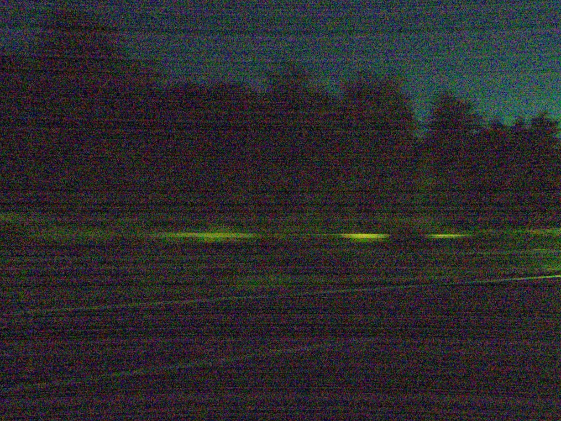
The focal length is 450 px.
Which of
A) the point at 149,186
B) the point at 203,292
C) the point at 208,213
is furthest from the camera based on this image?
the point at 208,213

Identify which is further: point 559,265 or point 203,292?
point 559,265

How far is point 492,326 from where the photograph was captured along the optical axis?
7.04 metres

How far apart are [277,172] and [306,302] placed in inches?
1140

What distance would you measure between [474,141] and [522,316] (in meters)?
57.6

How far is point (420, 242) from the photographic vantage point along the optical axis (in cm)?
1605

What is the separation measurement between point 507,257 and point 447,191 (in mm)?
32011

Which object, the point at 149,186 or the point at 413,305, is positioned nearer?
the point at 413,305

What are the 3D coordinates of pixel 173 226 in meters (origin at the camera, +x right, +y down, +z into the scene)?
(-7.83, 1.14, 33.14)

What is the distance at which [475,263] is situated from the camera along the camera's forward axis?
643 inches

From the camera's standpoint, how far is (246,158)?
3884 cm

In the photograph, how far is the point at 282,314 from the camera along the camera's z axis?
25.5ft

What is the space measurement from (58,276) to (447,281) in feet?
33.8

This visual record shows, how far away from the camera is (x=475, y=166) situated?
52669 millimetres

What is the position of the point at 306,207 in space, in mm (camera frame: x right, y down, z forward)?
(2298, -231, 39887)

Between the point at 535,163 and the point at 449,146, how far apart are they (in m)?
18.4

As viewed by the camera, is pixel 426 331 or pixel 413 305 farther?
pixel 413 305

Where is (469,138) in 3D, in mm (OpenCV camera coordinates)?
(22519, -8207, 53406)

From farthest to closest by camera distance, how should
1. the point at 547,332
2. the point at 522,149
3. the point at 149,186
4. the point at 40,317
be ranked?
the point at 522,149 > the point at 149,186 > the point at 40,317 > the point at 547,332

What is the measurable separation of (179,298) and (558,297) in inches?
342

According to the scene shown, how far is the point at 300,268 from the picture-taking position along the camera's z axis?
12610 mm

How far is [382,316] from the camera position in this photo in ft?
25.2

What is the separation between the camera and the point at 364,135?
4515 centimetres
